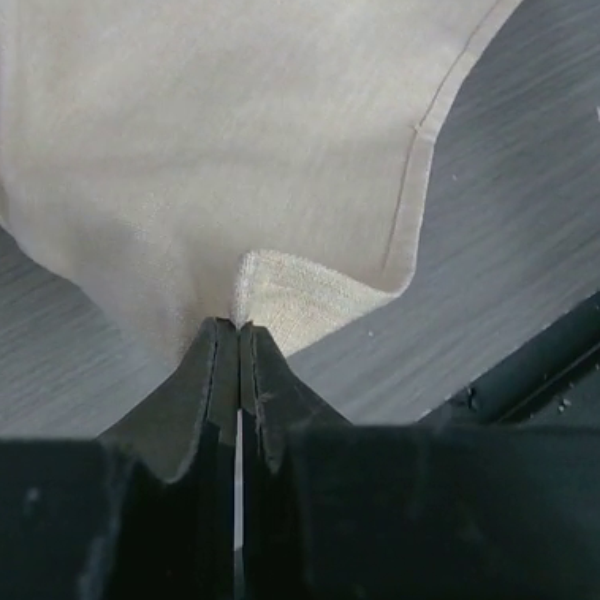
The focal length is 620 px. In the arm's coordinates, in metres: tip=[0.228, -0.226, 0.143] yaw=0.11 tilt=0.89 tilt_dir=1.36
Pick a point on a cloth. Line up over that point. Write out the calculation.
Cloth: at (187, 78)
Spot straight below the gripper: (131, 285)
Gap right in the image ≈ 0.023 m
Gap up in the image ≈ 0.087 m
Image right, in the arm's axes = (cos(yaw), sin(yaw)) = (cos(0.11), sin(0.11)) = (0.994, 0.110)
Image up, in the arm's axes = (-sin(yaw), cos(yaw)) = (-0.110, 0.994)
Move = gap right × image right + gap up × image up = 0.023 × (0.994, 0.110) + 0.087 × (-0.110, 0.994) = (0.013, 0.089) m
New position = tip + move = (0.228, -0.226) + (0.013, 0.089) = (0.241, -0.137) m
Length of the move = √(0.013² + 0.089²) = 0.090 m
Lined up to begin with (within 0.02 m)? 0.090 ≥ 0.02, so no
